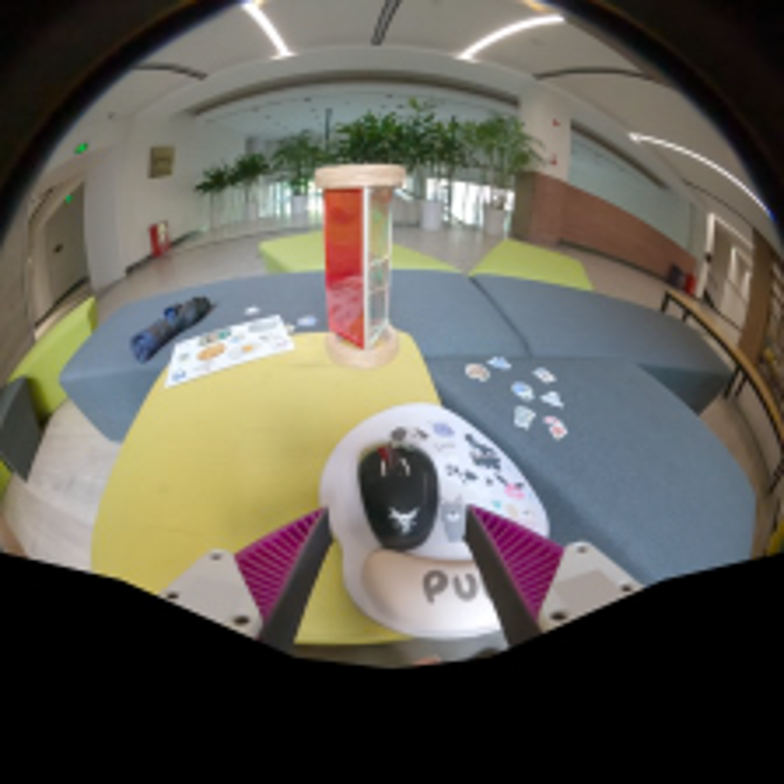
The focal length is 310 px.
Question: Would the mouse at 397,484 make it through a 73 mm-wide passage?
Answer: Yep

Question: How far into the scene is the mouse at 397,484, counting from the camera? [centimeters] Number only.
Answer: 22.7

